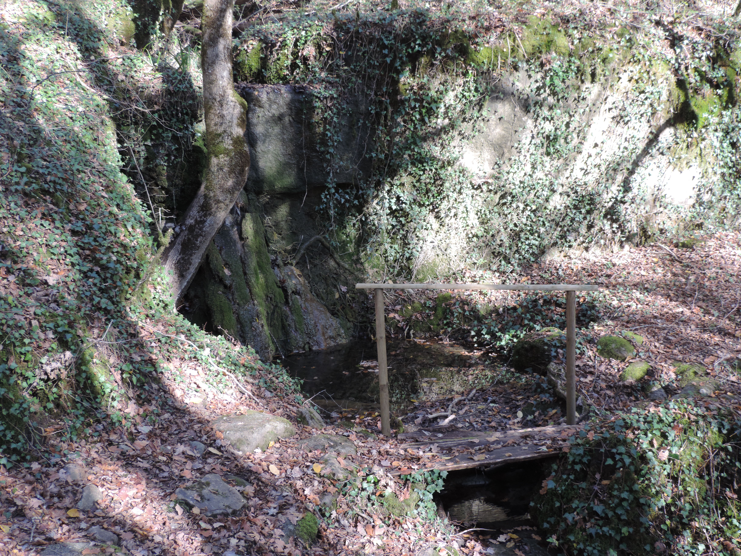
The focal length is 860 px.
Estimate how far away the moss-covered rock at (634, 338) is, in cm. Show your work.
Edges: (622, 332), (643, 342)
Physical size ≈ 20.3 cm
Size in pixels = √((643 - 622)² + (342 - 332)²) = 23 px
Distance = focal length × physical size / size in pixels = 860 × 20.3 / 23 = 759.0 cm
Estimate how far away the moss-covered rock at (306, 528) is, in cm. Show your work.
Edges: (315, 516), (296, 536)
Physical size ≈ 13.1 cm
Size in pixels = √((315 - 296)² + (536 - 516)²) = 28 px
Distance = focal length × physical size / size in pixels = 860 × 13.1 / 28 = 402.4 cm
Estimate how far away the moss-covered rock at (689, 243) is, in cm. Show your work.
Edges: (676, 242), (699, 242)
Physical size ≈ 27.6 cm
Size in pixels = 699 - 676 = 23 px
Distance = focal length × physical size / size in pixels = 860 × 27.6 / 23 = 1032.0 cm
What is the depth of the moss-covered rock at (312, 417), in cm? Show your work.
Edges: (296, 415), (325, 424)
Physical size ≈ 21.7 cm
Size in pixels = √((325 - 296)² + (424 - 415)²) = 30 px
Distance = focal length × physical size / size in pixels = 860 × 21.7 / 30 = 622.1 cm
